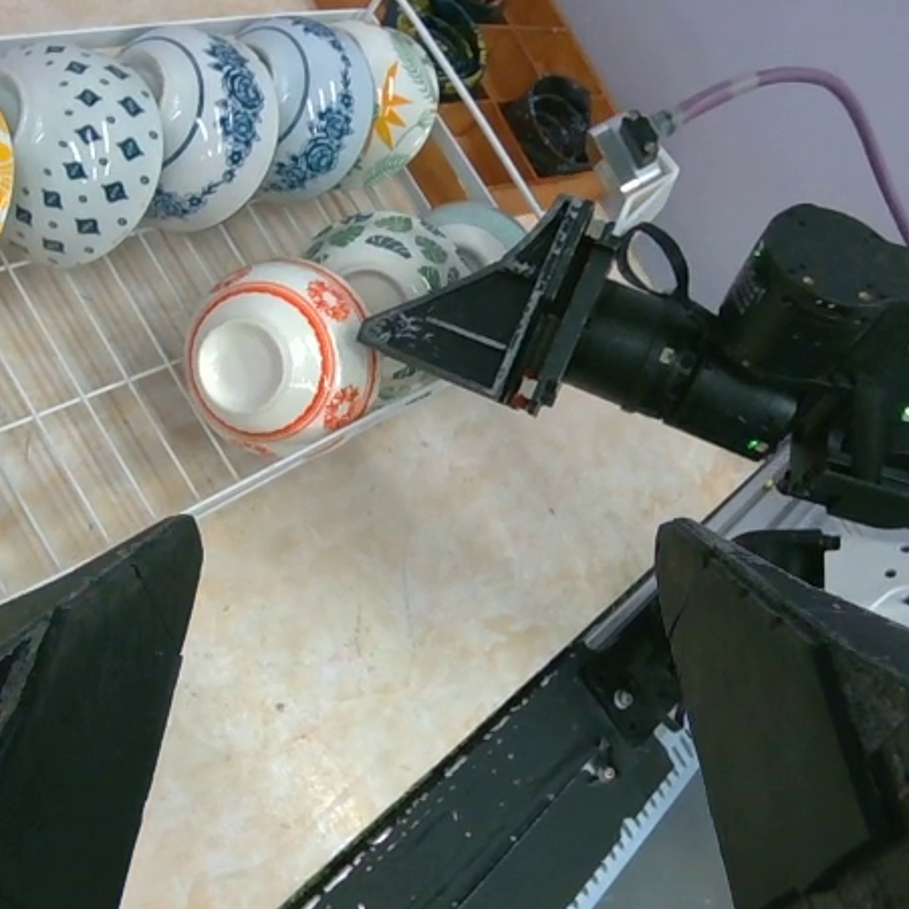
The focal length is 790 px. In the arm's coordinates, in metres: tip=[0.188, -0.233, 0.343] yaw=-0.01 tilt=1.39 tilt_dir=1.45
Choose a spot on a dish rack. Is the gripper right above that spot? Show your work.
Dish rack: at (13, 428)
Going straight down, the gripper lands at: (126, 737)
Offset right in the picture ≈ -0.090 m
Offset up in the picture ≈ 0.156 m
Picture right, in the arm's axes = (cos(yaw), sin(yaw)) = (cos(-0.01), sin(-0.01)) = (1.000, -0.010)
Picture up, in the arm's axes = (-sin(yaw), cos(yaw)) = (0.010, 1.000)
Move = offset right · picture right + offset up · picture up = -0.090 · (1.000, -0.010) + 0.156 · (0.010, 1.000) = (-0.088, 0.157) m
New position = tip + move = (0.188, -0.233) + (-0.088, 0.157) = (0.100, -0.076) m
Distance to move = √((-0.088)² + 0.157²) = 0.180 m
Lined up (within 0.02 m)? 0.180 ≥ 0.02, so no
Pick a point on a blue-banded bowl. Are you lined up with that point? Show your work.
Blue-banded bowl: at (325, 93)
Going straight down, the gripper lands at: (126, 737)
Offset right in the picture ≈ 0.030 m
Offset up in the picture ≈ 0.344 m
Picture right, in the arm's axes = (cos(yaw), sin(yaw)) = (cos(-0.01), sin(-0.01)) = (1.000, -0.010)
Picture up, in the arm's axes = (-sin(yaw), cos(yaw)) = (0.010, 1.000)
Move = offset right · picture right + offset up · picture up = 0.030 · (1.000, -0.010) + 0.344 · (0.010, 1.000) = (0.033, 0.344) m
New position = tip + move = (0.188, -0.233) + (0.033, 0.344) = (0.221, 0.111) m
Distance to move = √(0.033² + 0.344²) = 0.346 m
Lined up (within 0.02 m)? 0.346 ≥ 0.02, so no
